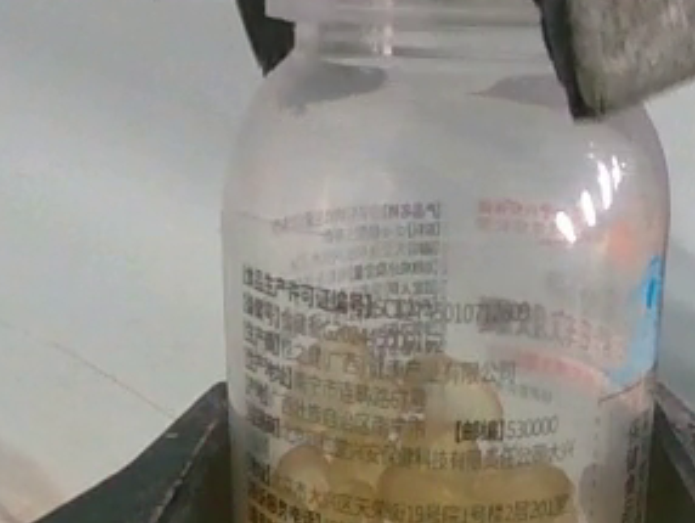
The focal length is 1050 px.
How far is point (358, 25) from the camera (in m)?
0.10
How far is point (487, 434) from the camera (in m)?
0.10
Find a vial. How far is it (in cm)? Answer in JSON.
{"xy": [445, 220], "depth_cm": 9.9}
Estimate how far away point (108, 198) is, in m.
0.47
